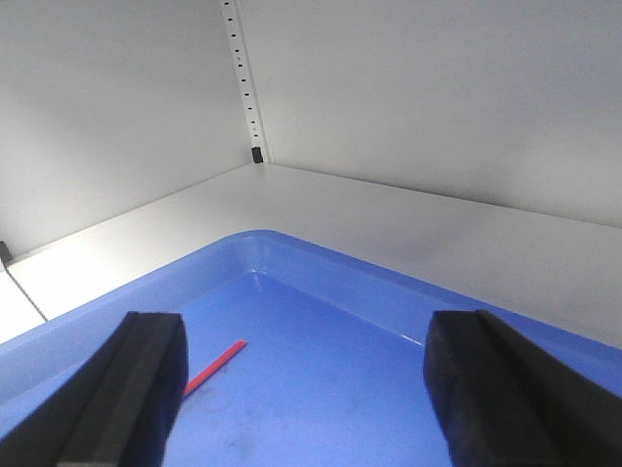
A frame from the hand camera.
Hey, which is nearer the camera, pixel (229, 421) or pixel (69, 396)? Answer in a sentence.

Of pixel (229, 421) and pixel (69, 396), nearest the camera position is pixel (69, 396).

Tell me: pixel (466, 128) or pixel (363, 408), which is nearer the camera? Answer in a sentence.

In the depth comparison of pixel (466, 128) and pixel (363, 408), the closer one is pixel (363, 408).

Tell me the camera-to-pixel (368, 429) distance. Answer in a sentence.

The z-distance from the camera to pixel (368, 429) is 25.4 centimetres.

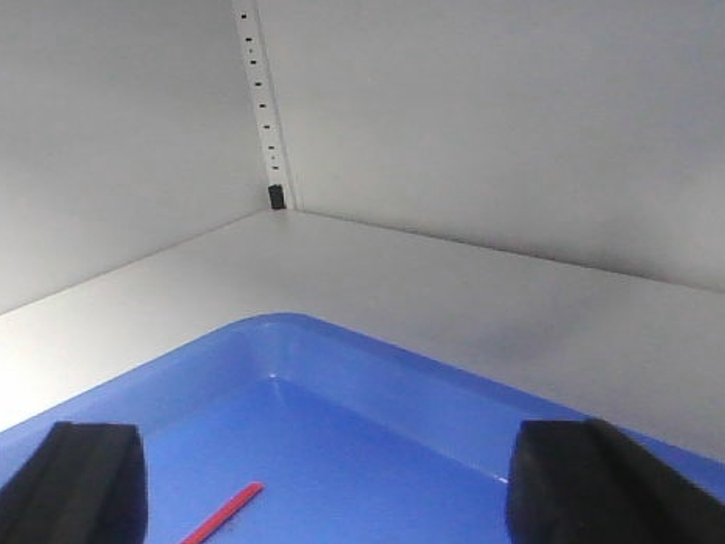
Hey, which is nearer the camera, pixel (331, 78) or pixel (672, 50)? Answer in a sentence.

Of pixel (331, 78) and pixel (672, 50), nearest the camera position is pixel (672, 50).

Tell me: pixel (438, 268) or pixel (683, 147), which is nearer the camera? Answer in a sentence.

In the depth comparison of pixel (438, 268) and pixel (683, 147), the closer one is pixel (683, 147).

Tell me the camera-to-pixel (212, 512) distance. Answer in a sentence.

The z-distance from the camera to pixel (212, 512) is 32.0 centimetres.

